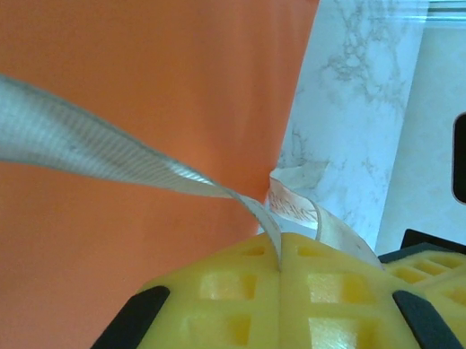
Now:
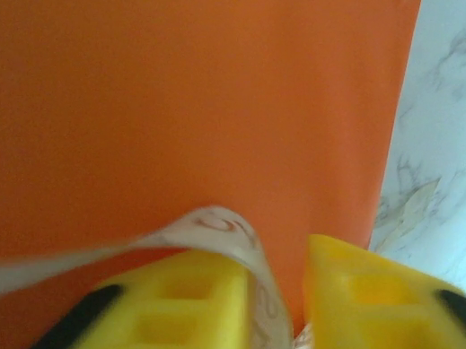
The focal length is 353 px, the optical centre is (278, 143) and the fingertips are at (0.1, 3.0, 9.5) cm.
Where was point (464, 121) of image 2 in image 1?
[334, 122]
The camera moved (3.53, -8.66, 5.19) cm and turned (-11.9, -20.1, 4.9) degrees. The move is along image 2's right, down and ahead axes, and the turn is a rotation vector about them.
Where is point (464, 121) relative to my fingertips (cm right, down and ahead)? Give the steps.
In image 1: (334, 122)
Lens distortion: small
Corrected for the turn = (334, 122) rotated by (11.9, 20.1, -4.9) degrees = (474, 26)
Parallax in y = 26 − 121 = -95 px
Pixels from centre = 26 − 143 = -117 px
Depth = (focal length × move down − pixels from centre × move ahead) / parallax = (353 × (-8.66) − (-117) × 5.19) / (-95) = (-3056.98 − (-607.23)) / (-95) = -2449.75 / (-95) = 25.8 cm
Right of the camera ≈ 13.8 cm
Down from the camera ≈ -1.6 cm
From the fingertips = (right, down, depth) − fingertips = (13.8, -1.6, 25.8) − (0.1, 3.0, 9.5) = (13.7, -4.6, 16.3) cm
Between the fingers? no
